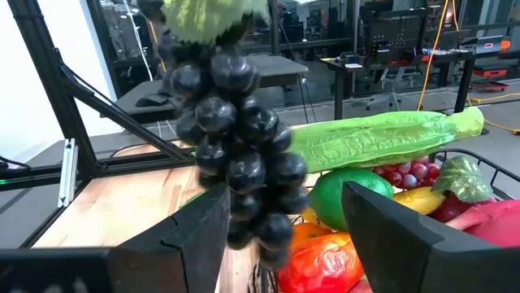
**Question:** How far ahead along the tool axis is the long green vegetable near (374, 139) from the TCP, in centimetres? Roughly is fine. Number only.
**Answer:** 15

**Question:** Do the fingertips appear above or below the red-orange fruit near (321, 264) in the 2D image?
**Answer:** above

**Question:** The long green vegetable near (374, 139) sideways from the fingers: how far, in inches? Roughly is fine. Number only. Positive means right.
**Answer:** 4

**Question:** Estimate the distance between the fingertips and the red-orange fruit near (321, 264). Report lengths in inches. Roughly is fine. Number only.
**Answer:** 6

